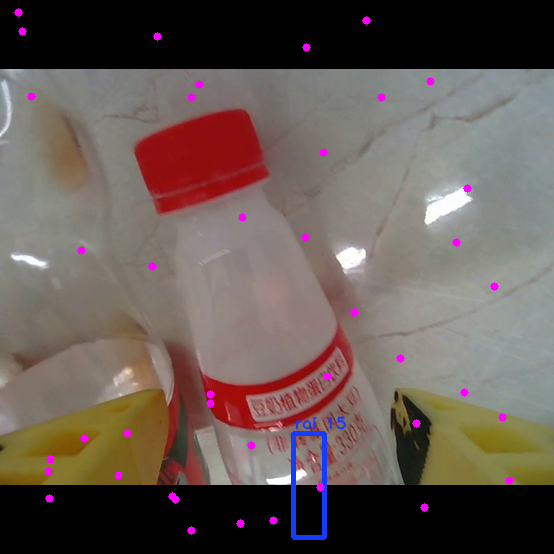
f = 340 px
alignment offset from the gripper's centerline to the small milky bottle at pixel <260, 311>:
0.5 centimetres left, 2.9 centimetres up
